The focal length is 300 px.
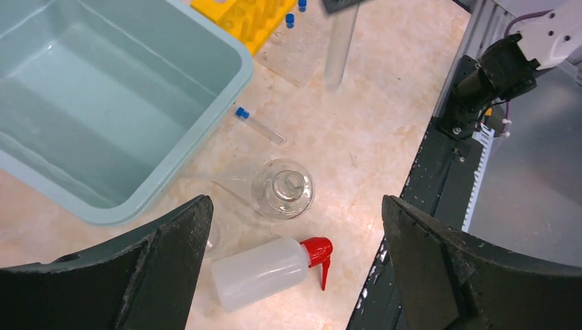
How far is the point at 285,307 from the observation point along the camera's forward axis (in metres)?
0.377

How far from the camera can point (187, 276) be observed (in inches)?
4.58

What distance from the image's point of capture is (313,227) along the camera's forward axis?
418 mm

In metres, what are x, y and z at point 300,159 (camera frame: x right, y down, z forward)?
(0.007, -0.008, 0.443)

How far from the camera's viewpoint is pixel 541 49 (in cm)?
40.0

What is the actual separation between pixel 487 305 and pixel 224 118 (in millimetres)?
404

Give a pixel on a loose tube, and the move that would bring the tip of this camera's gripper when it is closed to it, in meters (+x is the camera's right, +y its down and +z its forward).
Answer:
(259,126), offset (-0.054, -0.077, 0.292)

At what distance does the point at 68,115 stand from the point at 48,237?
15.0 cm

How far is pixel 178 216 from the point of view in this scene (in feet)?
0.362

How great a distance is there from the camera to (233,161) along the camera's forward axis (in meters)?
0.414

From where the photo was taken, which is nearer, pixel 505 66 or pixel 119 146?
pixel 119 146

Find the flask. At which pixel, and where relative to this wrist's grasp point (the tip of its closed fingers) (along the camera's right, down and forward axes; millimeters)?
[285, 189], offset (-13, 11, 218)

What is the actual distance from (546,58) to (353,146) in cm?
28.5

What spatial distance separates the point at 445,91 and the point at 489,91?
8.3 centimetres

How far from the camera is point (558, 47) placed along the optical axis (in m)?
0.388

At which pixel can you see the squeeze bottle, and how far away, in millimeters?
[264, 271], 334 millimeters

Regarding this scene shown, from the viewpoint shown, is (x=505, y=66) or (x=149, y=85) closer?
(x=149, y=85)

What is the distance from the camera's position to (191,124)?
0.408m

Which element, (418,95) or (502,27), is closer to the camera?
(418,95)

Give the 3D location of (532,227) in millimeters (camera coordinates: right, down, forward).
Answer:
(422, 110, 521)
